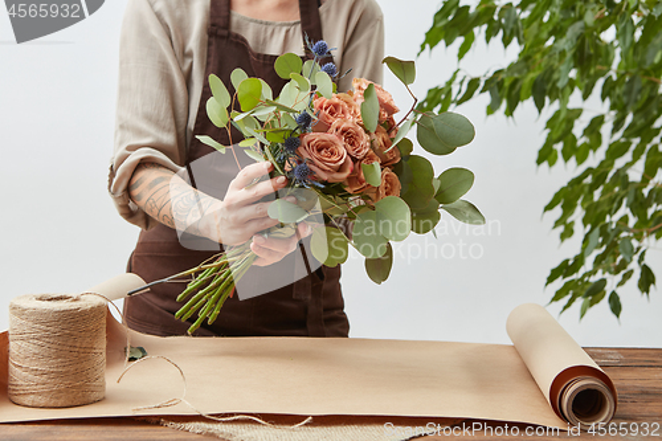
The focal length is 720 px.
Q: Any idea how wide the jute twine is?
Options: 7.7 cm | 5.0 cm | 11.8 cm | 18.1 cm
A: 11.8 cm
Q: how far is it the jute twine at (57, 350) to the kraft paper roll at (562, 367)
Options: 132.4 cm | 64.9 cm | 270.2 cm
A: 64.9 cm
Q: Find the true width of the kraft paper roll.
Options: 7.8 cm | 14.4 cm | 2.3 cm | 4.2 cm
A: 7.8 cm
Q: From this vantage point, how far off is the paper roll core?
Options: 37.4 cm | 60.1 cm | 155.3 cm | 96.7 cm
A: 96.7 cm
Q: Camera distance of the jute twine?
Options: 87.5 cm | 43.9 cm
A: 87.5 cm
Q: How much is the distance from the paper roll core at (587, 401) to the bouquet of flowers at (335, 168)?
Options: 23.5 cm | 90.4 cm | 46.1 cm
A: 46.1 cm
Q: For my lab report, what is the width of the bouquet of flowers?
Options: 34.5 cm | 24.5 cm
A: 34.5 cm
